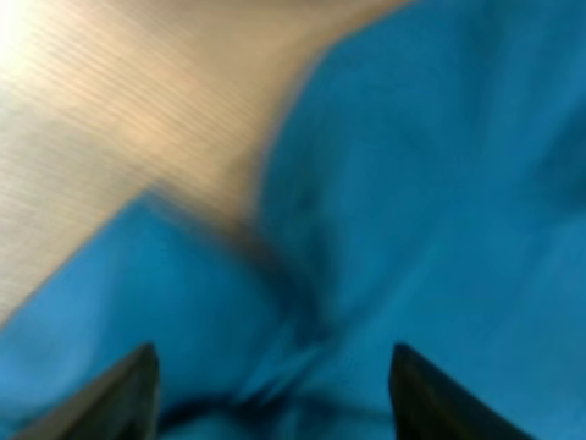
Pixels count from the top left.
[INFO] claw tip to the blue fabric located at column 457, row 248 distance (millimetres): 189
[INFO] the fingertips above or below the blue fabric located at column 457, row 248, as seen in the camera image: below
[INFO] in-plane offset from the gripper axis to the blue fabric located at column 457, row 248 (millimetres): right by 112 and down by 52
